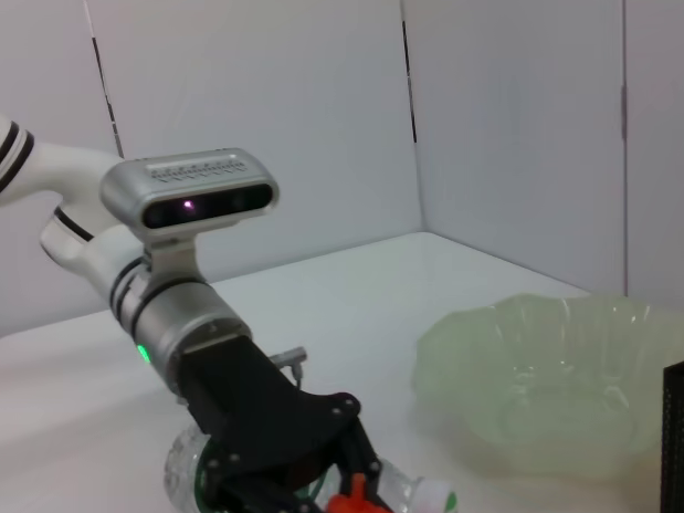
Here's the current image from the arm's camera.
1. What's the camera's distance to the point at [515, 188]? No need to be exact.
30 inches
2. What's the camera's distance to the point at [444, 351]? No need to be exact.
20 inches
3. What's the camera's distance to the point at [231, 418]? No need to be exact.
13 inches
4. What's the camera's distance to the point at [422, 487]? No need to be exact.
14 inches
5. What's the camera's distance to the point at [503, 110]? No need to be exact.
30 inches
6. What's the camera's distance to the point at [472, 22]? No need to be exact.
30 inches
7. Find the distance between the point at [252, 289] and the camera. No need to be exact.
34 inches
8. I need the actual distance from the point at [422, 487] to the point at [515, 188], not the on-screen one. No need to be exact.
19 inches
